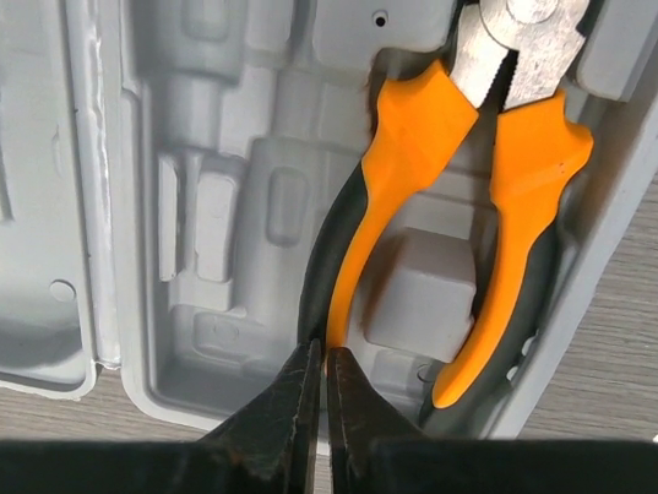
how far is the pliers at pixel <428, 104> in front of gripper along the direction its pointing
0.018 metres in the pointing direction.

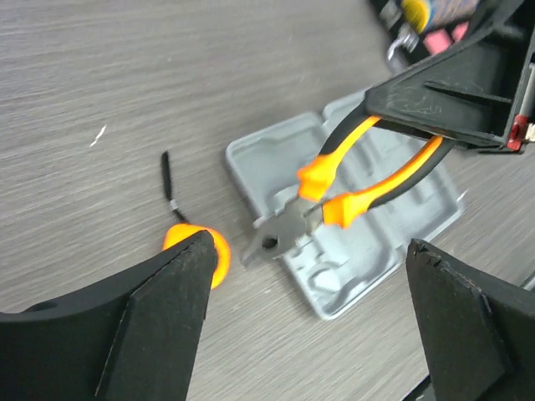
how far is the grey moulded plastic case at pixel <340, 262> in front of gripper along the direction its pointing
0.115 metres in the pointing direction.

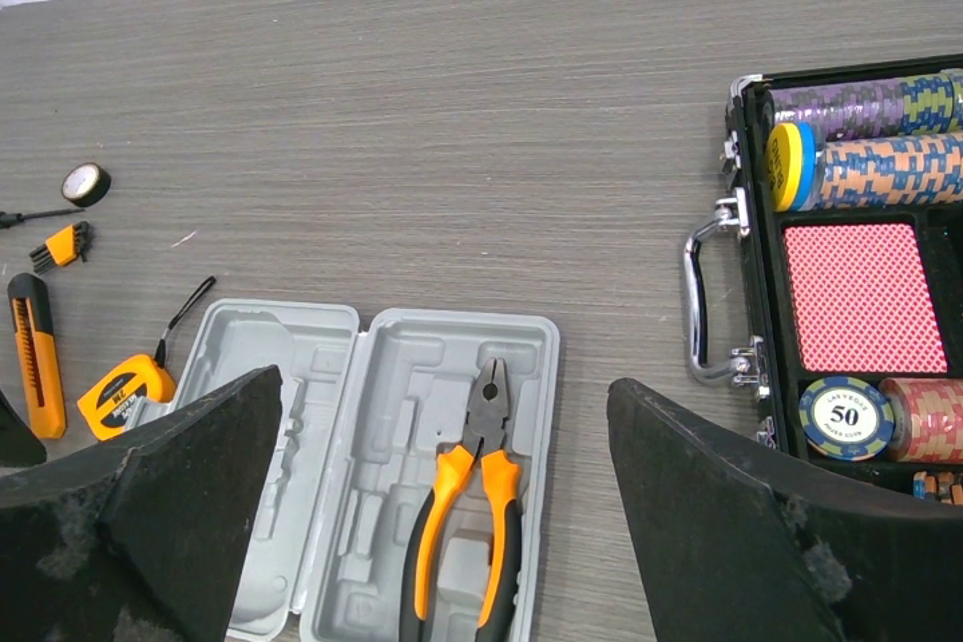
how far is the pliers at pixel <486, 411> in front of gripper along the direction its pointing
0.090 metres in the pointing direction.

